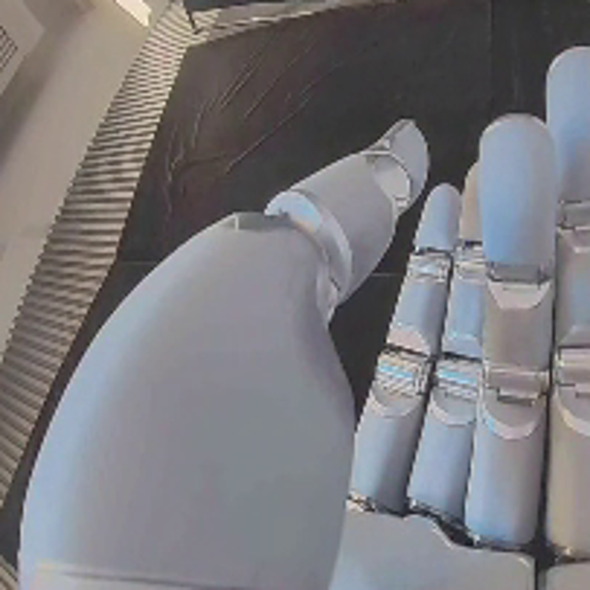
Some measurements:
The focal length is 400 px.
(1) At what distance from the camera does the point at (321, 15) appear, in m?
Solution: 1.264 m
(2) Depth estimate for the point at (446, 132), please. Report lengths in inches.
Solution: 34.3 in
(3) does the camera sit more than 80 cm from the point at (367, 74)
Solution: yes
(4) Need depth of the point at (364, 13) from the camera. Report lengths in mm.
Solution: 1179 mm
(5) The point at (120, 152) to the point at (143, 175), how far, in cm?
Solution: 23.9 cm
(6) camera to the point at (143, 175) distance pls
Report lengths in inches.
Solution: 50.7 in
